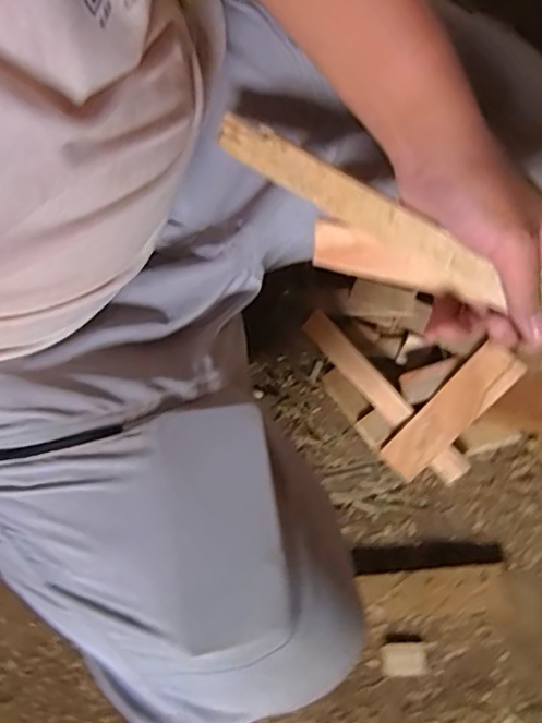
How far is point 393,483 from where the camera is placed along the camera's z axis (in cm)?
77.8

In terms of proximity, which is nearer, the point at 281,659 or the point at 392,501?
the point at 281,659

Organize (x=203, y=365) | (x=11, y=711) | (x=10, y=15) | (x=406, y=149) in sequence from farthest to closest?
(x=11, y=711)
(x=203, y=365)
(x=406, y=149)
(x=10, y=15)

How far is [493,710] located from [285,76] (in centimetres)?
69.0

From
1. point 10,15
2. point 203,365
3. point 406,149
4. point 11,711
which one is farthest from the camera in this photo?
point 11,711

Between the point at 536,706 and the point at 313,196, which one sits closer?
the point at 313,196

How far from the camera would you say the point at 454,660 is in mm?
712

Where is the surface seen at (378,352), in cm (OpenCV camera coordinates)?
(13.9, -1.0, 81.3)

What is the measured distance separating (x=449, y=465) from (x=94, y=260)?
1.768ft

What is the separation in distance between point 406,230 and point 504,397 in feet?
1.299

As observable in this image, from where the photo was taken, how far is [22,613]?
2.361 ft

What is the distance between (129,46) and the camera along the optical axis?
312 millimetres

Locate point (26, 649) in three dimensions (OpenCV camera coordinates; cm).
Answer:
(-28.7, 33.9, 70.2)

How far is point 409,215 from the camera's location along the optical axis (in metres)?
0.408

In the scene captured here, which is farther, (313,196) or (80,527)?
(313,196)

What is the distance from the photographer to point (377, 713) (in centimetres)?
69.0

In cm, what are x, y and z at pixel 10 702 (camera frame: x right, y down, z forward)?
(-30.1, 39.5, 68.5)

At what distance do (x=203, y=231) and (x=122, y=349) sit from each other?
12.4 cm

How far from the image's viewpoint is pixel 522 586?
2.418ft

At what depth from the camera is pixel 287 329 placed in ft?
2.682

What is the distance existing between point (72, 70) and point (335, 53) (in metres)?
0.180

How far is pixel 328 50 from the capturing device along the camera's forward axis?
0.396m

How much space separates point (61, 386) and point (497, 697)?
61.4 centimetres
